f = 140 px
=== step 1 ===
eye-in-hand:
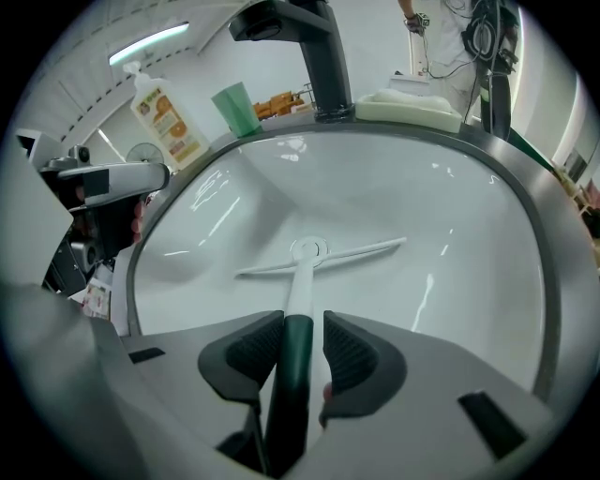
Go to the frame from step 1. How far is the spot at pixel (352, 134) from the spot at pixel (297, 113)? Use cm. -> ~14.6 cm
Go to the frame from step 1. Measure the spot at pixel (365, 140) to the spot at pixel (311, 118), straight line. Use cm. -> ~9.4 cm
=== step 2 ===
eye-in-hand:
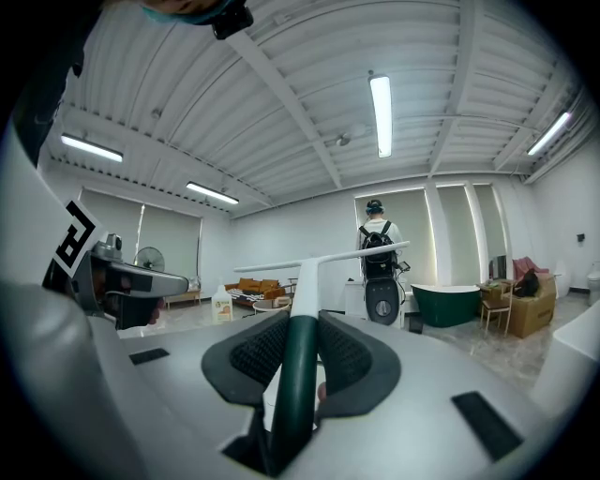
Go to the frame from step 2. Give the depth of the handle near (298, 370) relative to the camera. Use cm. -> ~7.4 cm
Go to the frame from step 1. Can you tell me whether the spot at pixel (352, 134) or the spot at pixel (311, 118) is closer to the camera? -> the spot at pixel (352, 134)
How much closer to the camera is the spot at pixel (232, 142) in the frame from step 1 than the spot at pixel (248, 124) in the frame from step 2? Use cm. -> 126.9 cm
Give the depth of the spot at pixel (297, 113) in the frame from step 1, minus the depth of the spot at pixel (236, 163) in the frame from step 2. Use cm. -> -206.8 cm
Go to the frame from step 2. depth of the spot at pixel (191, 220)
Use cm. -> ~355.0 cm
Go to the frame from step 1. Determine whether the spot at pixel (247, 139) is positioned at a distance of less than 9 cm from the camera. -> no
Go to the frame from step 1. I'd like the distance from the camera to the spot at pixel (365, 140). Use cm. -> ~13.9 cm
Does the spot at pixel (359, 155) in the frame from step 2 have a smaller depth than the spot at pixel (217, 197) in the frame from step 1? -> no
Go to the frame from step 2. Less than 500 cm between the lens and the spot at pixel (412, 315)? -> yes
